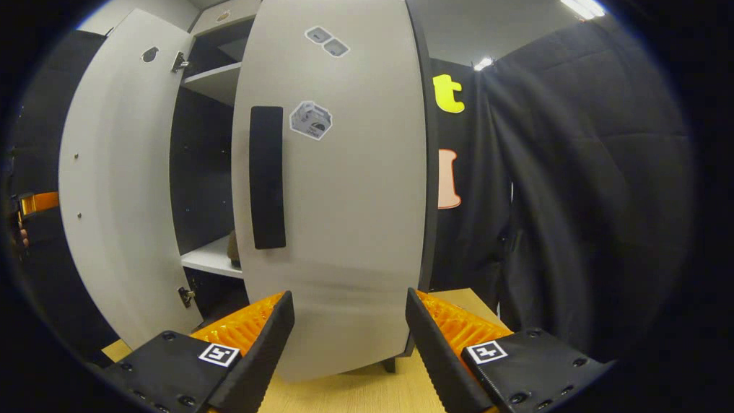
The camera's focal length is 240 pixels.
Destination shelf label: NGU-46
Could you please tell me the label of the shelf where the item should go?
NGU-46
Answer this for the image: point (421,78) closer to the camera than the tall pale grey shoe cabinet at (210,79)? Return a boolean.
true
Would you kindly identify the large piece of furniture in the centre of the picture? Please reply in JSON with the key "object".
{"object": "cabinet"}
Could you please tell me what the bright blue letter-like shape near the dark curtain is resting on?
The letter-like shape near the dark curtain is actually bright yellow, not blue.
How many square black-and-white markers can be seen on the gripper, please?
Two markers
